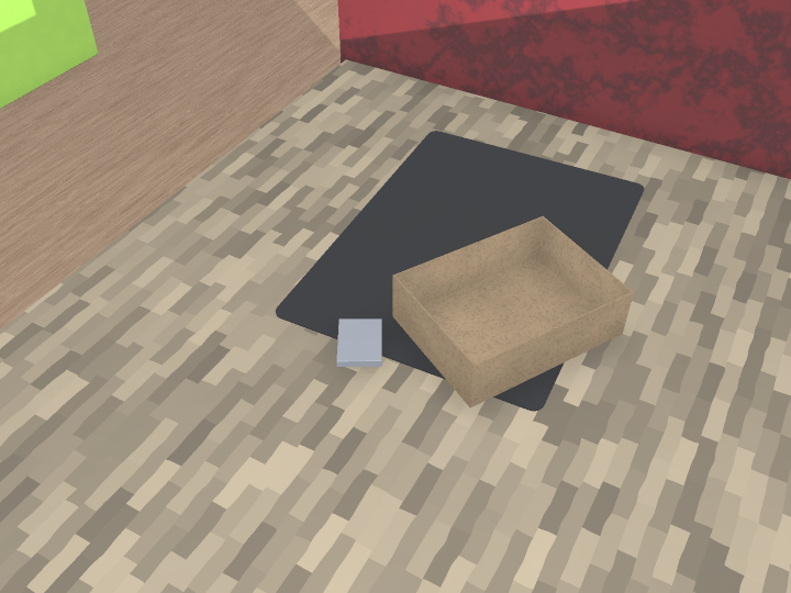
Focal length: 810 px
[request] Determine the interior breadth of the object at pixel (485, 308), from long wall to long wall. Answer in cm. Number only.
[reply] 16.8
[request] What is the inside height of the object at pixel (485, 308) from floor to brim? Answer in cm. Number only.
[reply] 6.9
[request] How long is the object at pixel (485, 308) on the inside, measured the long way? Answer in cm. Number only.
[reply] 22.6
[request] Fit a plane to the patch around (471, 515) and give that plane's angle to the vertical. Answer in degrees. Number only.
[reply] 90
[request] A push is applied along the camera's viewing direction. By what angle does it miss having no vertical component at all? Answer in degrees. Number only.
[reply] 43
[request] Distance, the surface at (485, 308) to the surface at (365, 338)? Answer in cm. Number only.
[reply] 16.4
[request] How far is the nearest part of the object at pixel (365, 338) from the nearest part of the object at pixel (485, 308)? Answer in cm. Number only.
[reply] 1.9
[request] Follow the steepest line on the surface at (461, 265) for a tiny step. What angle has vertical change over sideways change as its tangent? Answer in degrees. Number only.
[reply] 90
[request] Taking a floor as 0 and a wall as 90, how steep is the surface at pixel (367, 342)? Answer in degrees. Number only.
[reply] 0
